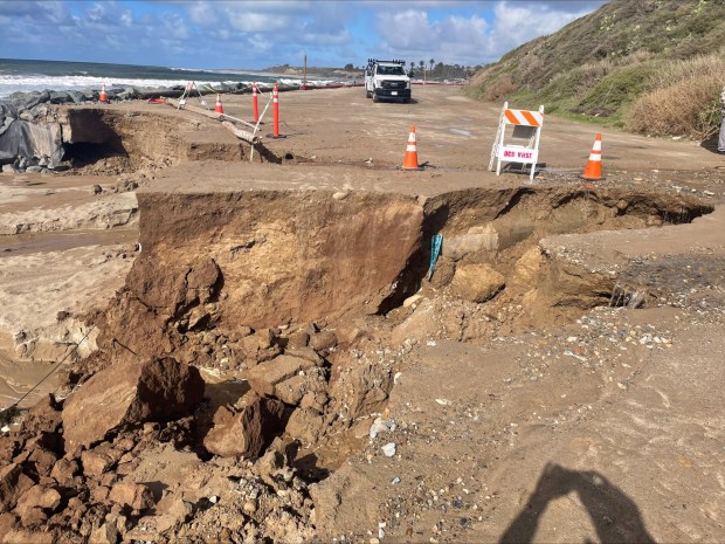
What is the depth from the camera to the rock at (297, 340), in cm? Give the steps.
Opposite edges: (288, 340), (309, 340)
Actual size parallel to the image plane ≈ 26.1 cm
Size in pixels = 309 - 288 = 21 px
Focal length ≈ 530 px
Depth = focal length * actual size / size in pixels = 530 * 26.1 / 21 = 658.7 cm
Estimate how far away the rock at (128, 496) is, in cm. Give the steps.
Opposite edges: (109, 493), (153, 502)
Actual size parallel to the image plane ≈ 30.8 cm
Size in pixels = sqrt((153 - 109)^2 + (502 - 493)^2) = 45 px
Depth = focal length * actual size / size in pixels = 530 * 30.8 / 45 = 362.8 cm
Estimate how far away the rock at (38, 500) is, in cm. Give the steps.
Opposite edges: (16, 504), (61, 496)
Actual size parallel to the image plane ≈ 31.6 cm
Size in pixels = sqrt((61 - 16)^2 + (504 - 496)^2) = 46 px
Depth = focal length * actual size / size in pixels = 530 * 31.6 / 46 = 364.1 cm
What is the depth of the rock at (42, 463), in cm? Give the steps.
Opposite edges: (52, 452), (38, 475)
Actual size parallel to the image plane ≈ 22.1 cm
Size in pixels = sqrt((52 - 38)^2 + (475 - 452)^2) = 27 px
Depth = focal length * actual size / size in pixels = 530 * 22.1 / 27 = 433.8 cm
